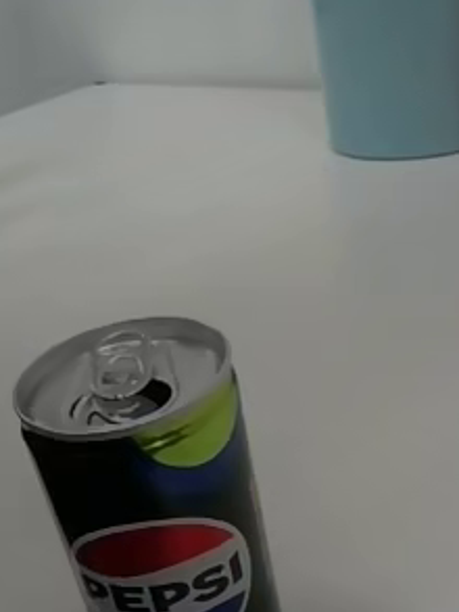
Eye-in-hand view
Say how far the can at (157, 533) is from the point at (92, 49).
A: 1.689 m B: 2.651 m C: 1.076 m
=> C
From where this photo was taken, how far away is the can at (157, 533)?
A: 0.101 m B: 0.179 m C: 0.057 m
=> B
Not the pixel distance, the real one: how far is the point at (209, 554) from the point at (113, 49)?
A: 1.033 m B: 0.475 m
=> A
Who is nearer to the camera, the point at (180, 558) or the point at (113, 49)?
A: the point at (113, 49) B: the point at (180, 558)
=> B
